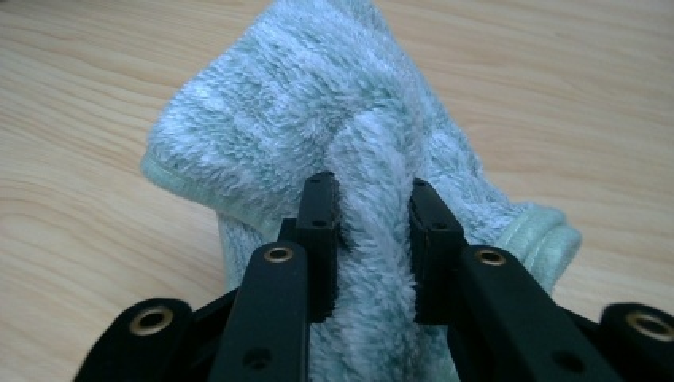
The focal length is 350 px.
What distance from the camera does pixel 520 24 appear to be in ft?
0.931

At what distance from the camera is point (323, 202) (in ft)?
0.280

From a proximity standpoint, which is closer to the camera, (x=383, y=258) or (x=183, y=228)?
(x=383, y=258)

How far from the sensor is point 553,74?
0.246 metres

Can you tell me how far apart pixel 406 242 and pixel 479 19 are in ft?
0.885

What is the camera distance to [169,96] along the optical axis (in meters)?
0.216

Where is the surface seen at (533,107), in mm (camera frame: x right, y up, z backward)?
(129, 54, -224)

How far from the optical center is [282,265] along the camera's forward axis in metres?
0.067

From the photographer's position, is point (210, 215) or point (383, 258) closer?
point (383, 258)

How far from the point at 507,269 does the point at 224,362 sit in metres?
0.052

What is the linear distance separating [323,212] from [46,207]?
0.162m

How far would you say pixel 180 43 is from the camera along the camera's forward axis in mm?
248

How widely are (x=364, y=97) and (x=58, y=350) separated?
0.488 ft

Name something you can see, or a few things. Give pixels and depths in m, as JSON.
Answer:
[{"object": "cloth", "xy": [318, 104], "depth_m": 0.112}]

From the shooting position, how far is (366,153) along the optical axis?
0.328 feet

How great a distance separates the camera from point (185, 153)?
0.100m

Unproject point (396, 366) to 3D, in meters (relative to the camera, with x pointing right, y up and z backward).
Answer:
(0.014, -0.041, -0.081)

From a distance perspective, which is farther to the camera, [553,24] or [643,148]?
[553,24]
